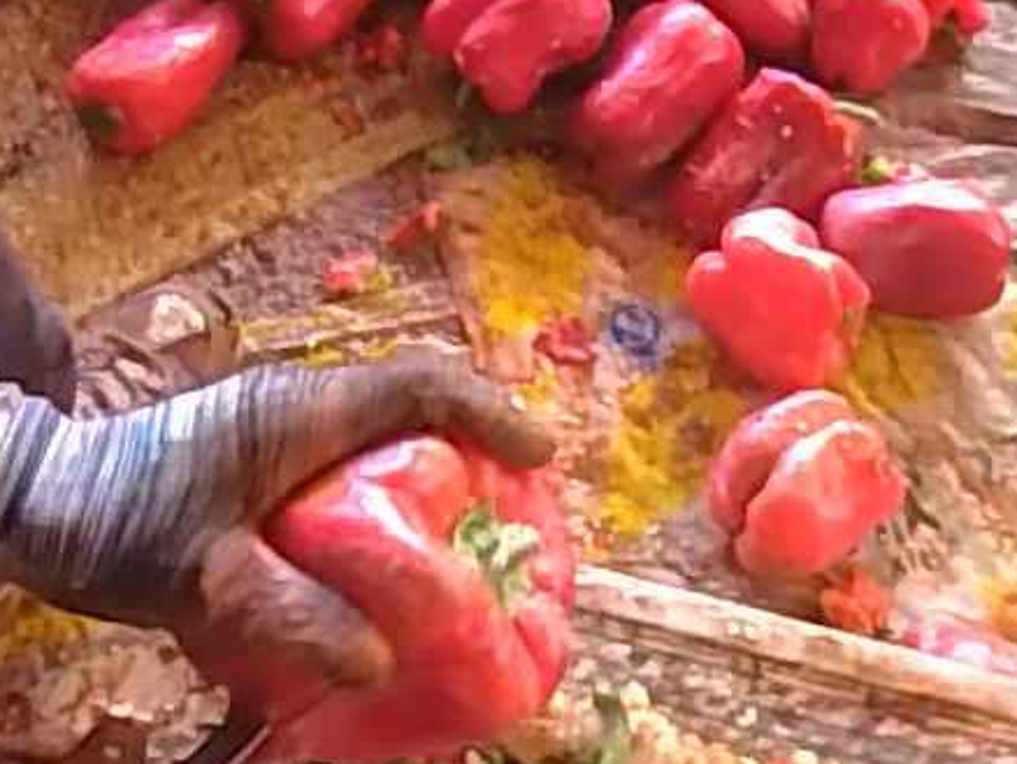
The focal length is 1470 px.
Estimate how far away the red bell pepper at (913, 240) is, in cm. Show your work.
Edge pixels: (819, 239), (1010, 239)
Actual size ≈ 12.3 cm
Apparent size = 1010 - 819 = 191 px
Depth = focal length * actual size / apparent size = 1470 * 12.3 / 191 = 94.7 cm
